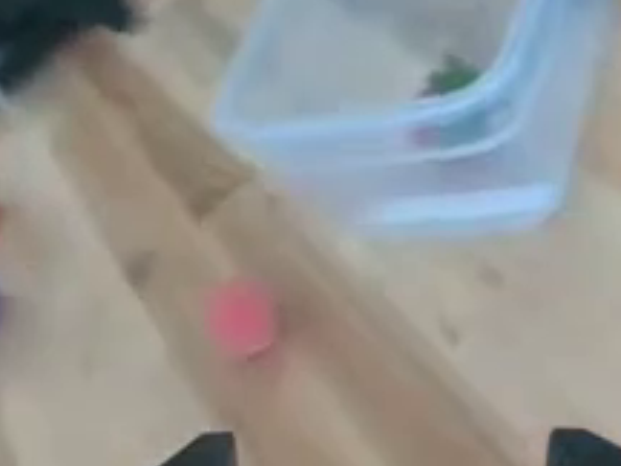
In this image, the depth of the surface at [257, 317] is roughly 37.4 cm.
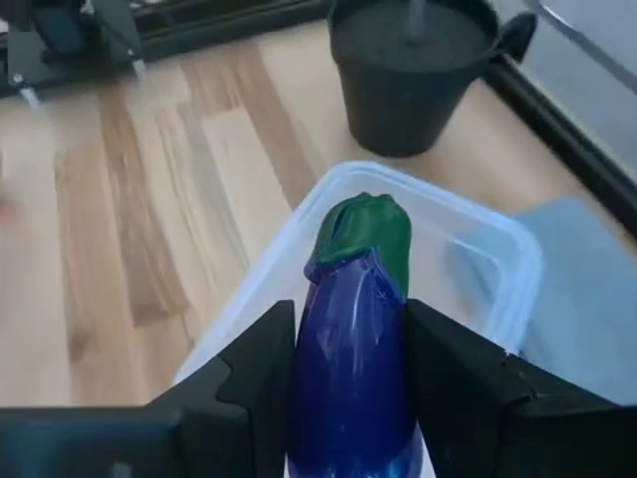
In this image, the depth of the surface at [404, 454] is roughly 8.8 cm.
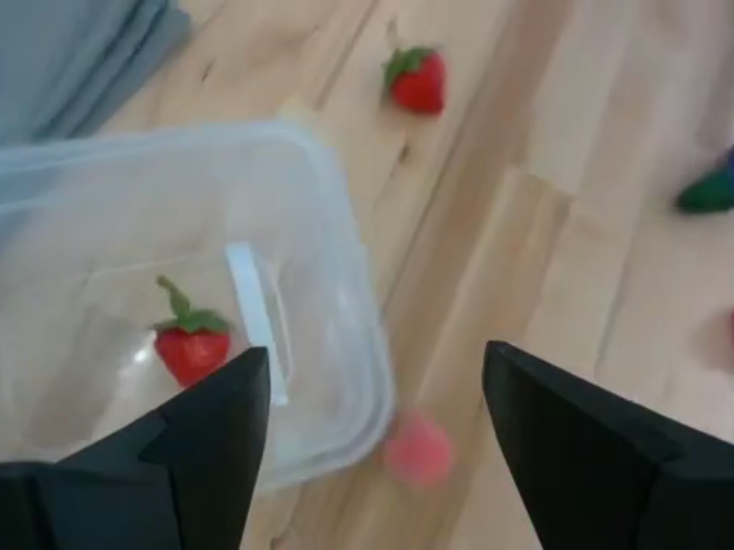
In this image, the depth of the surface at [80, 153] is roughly 15.8 cm.
